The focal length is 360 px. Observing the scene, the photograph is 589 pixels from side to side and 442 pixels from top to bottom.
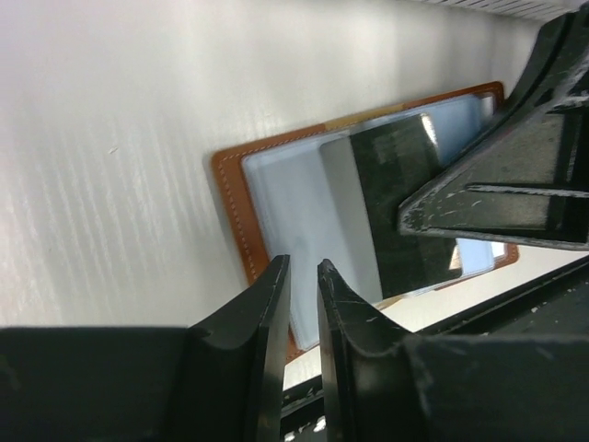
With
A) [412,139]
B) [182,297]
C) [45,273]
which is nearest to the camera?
[45,273]

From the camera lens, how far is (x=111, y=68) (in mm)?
130

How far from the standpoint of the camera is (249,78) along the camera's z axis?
15.2cm

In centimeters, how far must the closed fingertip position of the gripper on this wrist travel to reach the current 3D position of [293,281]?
2.2

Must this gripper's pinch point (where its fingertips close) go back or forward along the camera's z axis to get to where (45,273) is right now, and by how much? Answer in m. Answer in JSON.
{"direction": "back", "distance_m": 0.020}

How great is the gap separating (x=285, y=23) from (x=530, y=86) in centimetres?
11.6

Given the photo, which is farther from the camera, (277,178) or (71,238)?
(277,178)

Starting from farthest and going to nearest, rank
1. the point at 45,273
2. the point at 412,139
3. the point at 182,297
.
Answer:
the point at 412,139 > the point at 182,297 > the point at 45,273

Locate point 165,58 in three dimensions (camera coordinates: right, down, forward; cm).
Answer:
(-5.1, -6.3, 13.7)

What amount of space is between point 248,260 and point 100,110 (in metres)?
0.08

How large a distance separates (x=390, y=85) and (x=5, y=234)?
0.18 m

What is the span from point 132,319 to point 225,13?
129 mm

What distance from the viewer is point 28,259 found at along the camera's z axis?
4.96 inches

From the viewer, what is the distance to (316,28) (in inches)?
6.38

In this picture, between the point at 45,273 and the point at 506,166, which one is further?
the point at 506,166

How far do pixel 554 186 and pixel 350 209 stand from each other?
9.0cm

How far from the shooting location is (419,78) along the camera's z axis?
0.627 feet

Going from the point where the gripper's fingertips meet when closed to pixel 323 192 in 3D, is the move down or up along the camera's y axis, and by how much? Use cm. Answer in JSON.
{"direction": "up", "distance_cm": 3.3}

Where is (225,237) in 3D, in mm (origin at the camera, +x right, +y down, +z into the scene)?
(-32, 7, 157)

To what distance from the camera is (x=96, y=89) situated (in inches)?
5.05

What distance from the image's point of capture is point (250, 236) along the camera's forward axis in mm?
160

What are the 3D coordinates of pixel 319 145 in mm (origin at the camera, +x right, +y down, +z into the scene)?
(10, -36, 168)

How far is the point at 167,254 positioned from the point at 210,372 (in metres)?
0.11

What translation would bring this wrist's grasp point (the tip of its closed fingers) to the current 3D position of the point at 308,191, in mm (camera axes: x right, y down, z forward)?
(4, -34, 21)

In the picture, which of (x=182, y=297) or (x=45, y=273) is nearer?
(x=45, y=273)

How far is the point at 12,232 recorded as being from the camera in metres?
0.12

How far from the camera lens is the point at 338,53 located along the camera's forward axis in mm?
168
